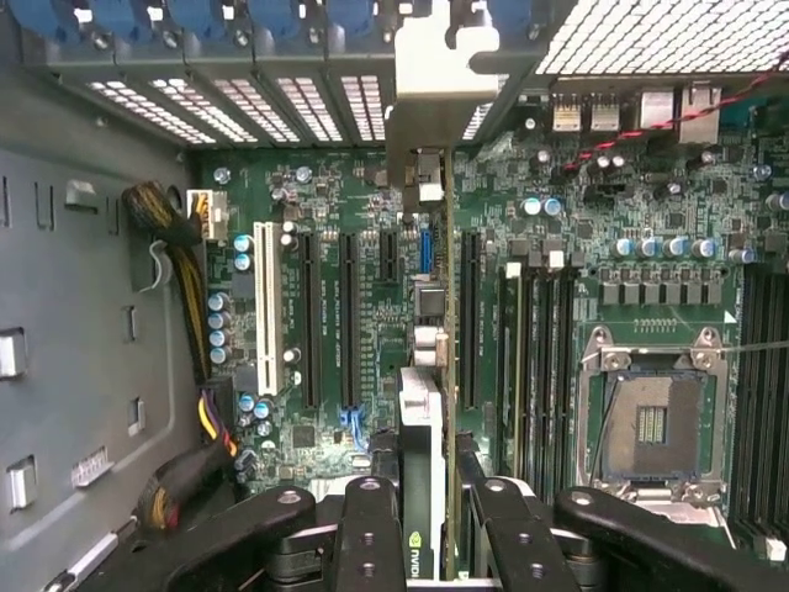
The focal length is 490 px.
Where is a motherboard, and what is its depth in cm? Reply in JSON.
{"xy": [598, 274], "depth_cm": 24.6}
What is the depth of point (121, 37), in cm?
13.0
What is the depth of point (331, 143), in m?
0.236
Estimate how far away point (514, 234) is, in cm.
24.5
